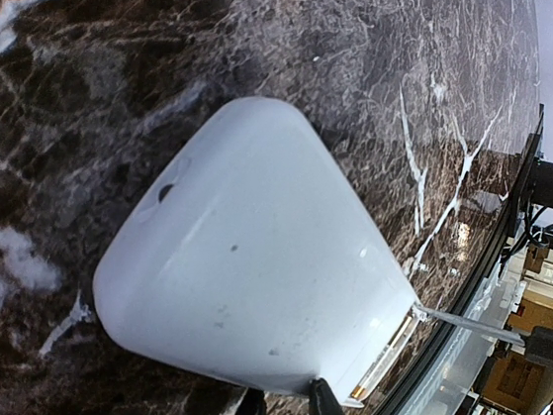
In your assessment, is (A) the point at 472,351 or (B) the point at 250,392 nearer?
(B) the point at 250,392

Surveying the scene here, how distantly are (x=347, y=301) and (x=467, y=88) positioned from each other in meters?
0.15

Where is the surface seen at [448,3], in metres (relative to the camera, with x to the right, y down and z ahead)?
(0.085, -0.101, 0.132)

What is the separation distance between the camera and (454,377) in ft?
1.14

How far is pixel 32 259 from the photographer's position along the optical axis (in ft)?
0.16

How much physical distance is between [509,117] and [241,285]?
313 millimetres

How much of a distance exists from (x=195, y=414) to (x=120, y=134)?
0.08 metres

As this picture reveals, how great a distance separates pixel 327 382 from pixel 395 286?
3.8 centimetres

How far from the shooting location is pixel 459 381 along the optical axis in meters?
0.39

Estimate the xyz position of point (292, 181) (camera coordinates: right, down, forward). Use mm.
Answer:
(3, -5, 62)

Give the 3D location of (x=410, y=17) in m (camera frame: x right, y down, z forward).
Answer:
(0.052, -0.074, 0.111)

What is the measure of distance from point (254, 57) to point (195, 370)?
0.07m

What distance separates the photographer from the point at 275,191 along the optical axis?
6.0 cm

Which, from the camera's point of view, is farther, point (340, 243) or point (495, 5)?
point (495, 5)

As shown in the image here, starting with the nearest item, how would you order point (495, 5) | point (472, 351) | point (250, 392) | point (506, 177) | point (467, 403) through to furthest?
point (250, 392) < point (495, 5) < point (506, 177) < point (472, 351) < point (467, 403)

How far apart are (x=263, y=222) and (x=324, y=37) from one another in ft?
0.19

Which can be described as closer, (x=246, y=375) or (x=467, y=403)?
(x=246, y=375)

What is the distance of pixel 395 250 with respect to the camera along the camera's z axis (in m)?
0.14

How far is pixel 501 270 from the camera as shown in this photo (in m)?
0.39

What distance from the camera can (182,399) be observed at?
0.263 ft

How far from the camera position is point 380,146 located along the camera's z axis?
0.11 meters

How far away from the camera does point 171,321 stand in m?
0.05

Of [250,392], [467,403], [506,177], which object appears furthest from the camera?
[467,403]
